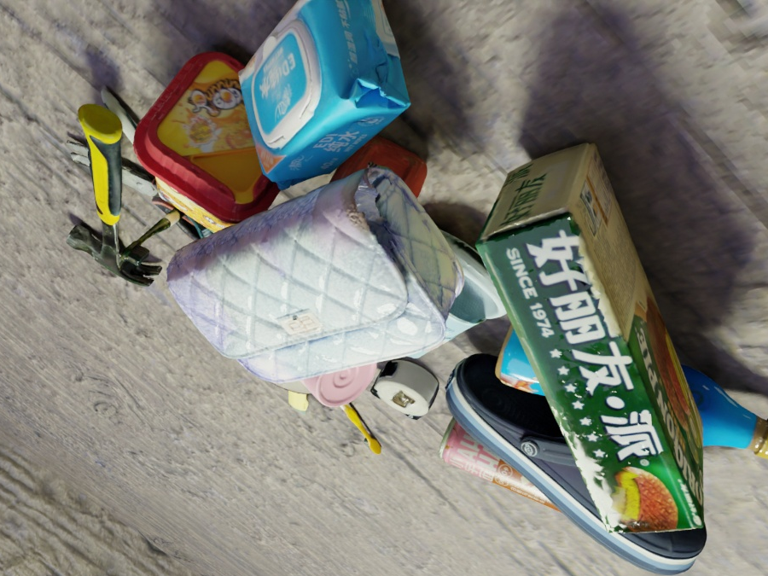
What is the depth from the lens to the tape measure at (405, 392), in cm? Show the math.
Edges: (380, 370), (434, 401)
Real size parallel to the image plane: about 6.7 cm
Size in pixels = sqrt((434 - 380)^2 + (401 - 370)^2) = 62 px
Focal length: about 780 px
Depth = focal length * real size / size in pixels = 780 * 6.7 / 62 = 84.3 cm
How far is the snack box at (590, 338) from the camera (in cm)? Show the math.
Edges: (524, 164), (666, 531)
Real size parallel to the image plane: about 26.0 cm
Size in pixels = sqrt((666 - 524)^2 + (531 - 164)^2) = 394 px
Depth = focal length * real size / size in pixels = 780 * 26.0 / 394 = 51.5 cm
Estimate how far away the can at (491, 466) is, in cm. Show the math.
Edges: (449, 423), (558, 510)
Real size parallel to the image plane: about 14.8 cm
Size in pixels = sqrt((558 - 449)^2 + (510 - 423)^2) = 139 px
Depth = focal length * real size / size in pixels = 780 * 14.8 / 139 = 83.1 cm
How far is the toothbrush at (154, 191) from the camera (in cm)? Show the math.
Edges: (101, 86), (198, 238)
Real size parallel to the image plane: about 17.4 cm
Size in pixels = sqrt((198 - 101)^2 + (238 - 86)^2) = 180 px
Depth = focal length * real size / size in pixels = 780 * 17.4 / 180 = 75.4 cm
